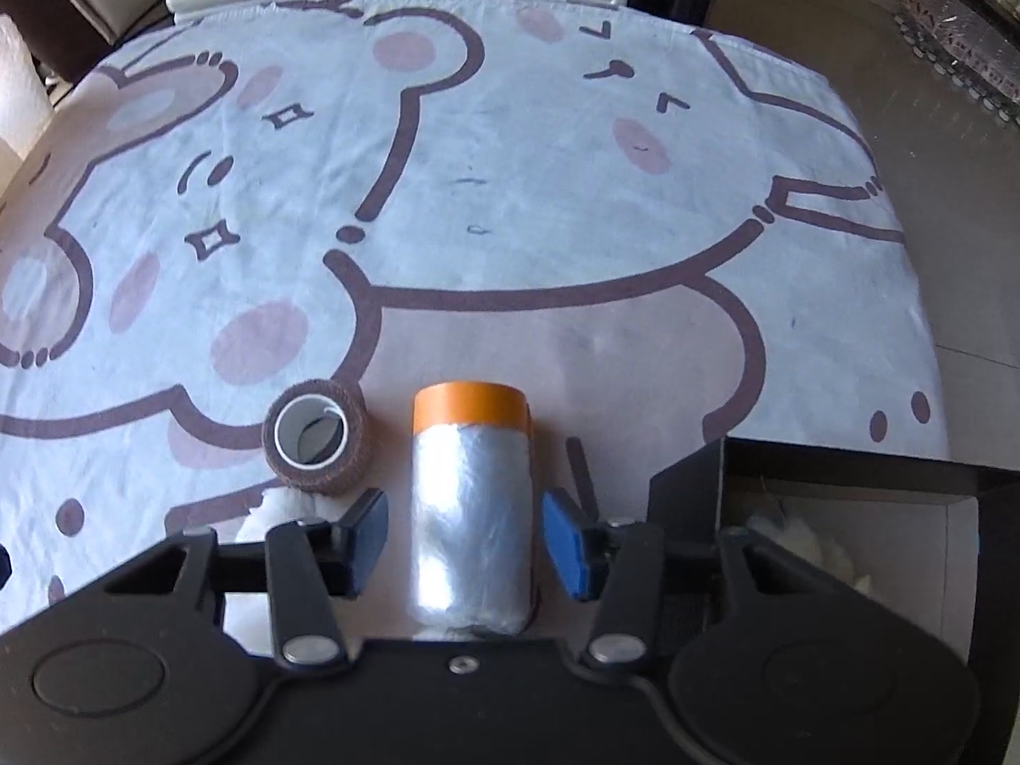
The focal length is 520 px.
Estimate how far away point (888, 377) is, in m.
0.223
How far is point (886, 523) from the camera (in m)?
0.190
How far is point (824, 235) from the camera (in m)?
0.256
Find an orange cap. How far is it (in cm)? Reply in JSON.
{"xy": [455, 401], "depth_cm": 18.1}
